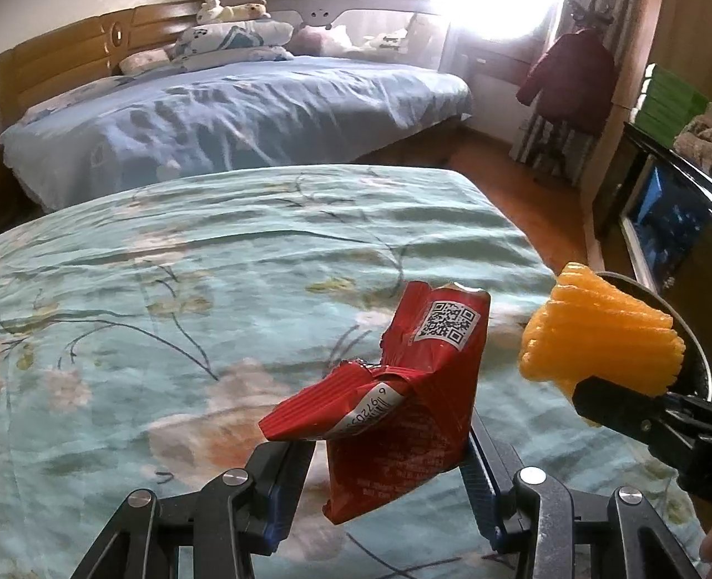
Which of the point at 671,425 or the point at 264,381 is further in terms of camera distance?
the point at 264,381

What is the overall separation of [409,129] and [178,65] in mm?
1337

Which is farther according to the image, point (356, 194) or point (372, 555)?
point (356, 194)

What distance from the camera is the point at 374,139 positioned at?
2.881 ft

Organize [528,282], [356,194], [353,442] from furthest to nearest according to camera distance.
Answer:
[356,194] → [528,282] → [353,442]

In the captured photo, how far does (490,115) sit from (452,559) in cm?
272.3

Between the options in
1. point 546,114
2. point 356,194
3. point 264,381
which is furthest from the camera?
point 546,114

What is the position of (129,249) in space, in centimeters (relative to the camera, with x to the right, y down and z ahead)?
(-19.7, -3.9, 24.8)

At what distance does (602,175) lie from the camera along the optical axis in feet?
4.66

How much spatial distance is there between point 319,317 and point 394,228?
122 millimetres

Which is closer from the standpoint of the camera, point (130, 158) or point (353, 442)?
point (353, 442)

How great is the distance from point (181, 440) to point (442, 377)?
133 mm

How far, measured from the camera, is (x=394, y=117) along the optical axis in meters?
0.91

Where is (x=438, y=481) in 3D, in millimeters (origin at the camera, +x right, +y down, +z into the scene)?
(37, 88, 137)

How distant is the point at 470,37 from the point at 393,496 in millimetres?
2798

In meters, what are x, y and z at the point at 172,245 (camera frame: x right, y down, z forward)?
(-0.153, -0.039, 0.255)

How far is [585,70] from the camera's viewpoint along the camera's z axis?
134.7 cm

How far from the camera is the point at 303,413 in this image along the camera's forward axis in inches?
3.22

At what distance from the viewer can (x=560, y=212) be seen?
1.59m

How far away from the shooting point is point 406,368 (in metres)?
0.09

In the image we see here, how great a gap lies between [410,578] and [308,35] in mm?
2444

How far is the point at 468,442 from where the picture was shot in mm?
89

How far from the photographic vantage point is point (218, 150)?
18.39 inches
